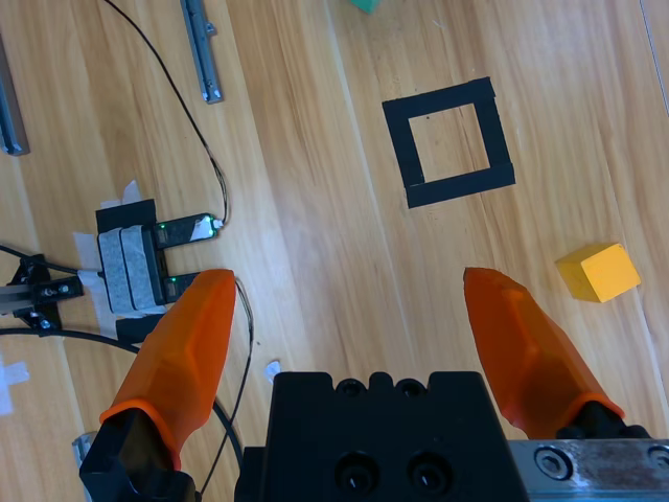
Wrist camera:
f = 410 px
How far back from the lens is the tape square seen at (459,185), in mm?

~379 mm

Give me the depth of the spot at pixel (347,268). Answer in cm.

~38.0 cm

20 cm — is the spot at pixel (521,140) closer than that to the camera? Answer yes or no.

No

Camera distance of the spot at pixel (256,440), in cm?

~38.1 cm

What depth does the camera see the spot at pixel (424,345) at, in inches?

~14.9 in

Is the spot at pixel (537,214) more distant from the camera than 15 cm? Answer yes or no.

Yes

